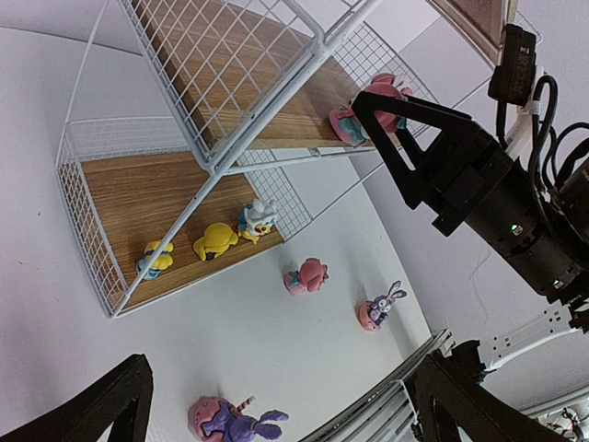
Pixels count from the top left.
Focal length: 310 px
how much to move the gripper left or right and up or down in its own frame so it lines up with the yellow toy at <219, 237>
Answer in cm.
You'd move 7.7 cm to the left and 8.7 cm down.

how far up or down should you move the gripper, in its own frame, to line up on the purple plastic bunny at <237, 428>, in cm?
Move the gripper 21.3 cm down.

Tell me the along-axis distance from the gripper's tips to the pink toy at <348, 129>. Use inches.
Still 6.7 in.

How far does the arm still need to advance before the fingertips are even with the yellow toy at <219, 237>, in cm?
24.9 cm more.

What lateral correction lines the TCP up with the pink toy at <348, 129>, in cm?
About 4.7 cm to the right, I think.

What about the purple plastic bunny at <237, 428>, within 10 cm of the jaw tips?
no

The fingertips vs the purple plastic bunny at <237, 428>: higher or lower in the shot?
The fingertips are higher in the shot.

